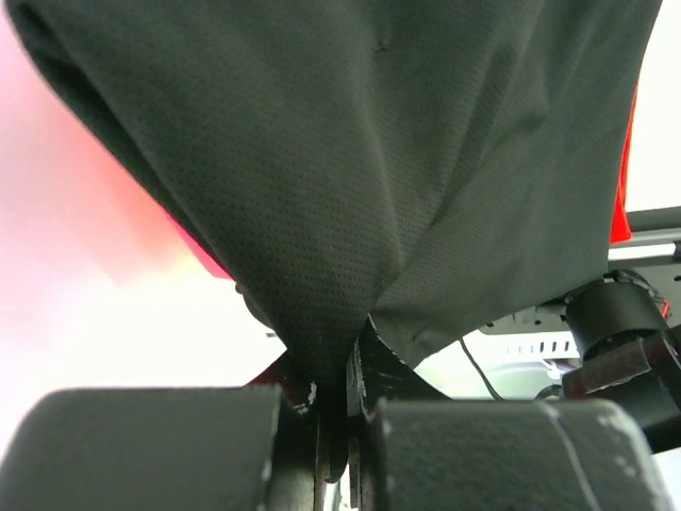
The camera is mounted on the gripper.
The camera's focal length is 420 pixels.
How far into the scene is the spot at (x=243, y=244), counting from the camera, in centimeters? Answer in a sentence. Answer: The spot at (x=243, y=244) sits 9.4 cm from the camera.
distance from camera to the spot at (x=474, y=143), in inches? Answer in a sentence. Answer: From the viewpoint of this photo, the spot at (x=474, y=143) is 6.5 in away.
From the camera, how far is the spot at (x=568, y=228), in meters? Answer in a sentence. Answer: The spot at (x=568, y=228) is at a depth of 0.229 m.
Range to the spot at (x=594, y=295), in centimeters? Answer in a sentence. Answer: The camera sees the spot at (x=594, y=295) at a depth of 31.4 cm.
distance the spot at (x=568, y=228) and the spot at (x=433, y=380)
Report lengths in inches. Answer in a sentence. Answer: A string stretched from the spot at (x=568, y=228) to the spot at (x=433, y=380) would measure 10.3 in.
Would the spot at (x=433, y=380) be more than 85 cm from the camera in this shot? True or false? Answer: false
